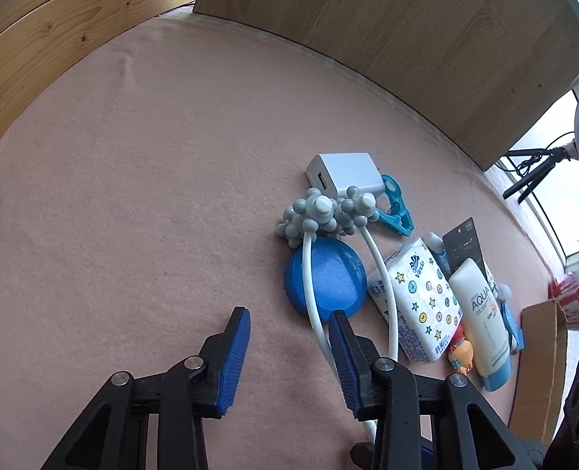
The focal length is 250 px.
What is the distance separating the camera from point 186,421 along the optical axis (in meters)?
0.049

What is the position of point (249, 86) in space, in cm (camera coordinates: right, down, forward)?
(-3.6, -13.4, 19.8)

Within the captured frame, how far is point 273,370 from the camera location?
0.120 m

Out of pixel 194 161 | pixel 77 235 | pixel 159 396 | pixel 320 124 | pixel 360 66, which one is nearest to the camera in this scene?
pixel 159 396

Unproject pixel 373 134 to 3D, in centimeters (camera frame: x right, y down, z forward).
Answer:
(8.5, -10.3, 23.5)

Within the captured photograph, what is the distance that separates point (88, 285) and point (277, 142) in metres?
0.157

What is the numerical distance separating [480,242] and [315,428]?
28.0cm

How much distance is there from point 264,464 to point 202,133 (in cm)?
21.1

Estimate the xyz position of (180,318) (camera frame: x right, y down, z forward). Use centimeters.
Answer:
(-5.5, 4.1, 11.4)

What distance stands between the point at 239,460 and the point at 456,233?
0.230 meters

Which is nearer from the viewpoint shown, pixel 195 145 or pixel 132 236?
pixel 132 236

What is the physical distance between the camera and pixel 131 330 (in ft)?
0.334

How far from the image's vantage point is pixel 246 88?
19.6cm

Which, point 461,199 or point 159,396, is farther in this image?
point 461,199

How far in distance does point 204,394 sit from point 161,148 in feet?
0.476

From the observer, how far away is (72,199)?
0.362 feet

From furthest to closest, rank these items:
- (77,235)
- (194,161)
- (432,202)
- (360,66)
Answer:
(360,66) → (432,202) → (194,161) → (77,235)

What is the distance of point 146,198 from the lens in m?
0.129

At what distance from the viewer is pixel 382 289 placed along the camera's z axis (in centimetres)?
14.3

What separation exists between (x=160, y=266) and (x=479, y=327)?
0.793ft

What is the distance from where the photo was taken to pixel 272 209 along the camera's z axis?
6.19 inches

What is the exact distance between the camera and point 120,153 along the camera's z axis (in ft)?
0.435

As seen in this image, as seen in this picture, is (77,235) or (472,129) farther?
(472,129)
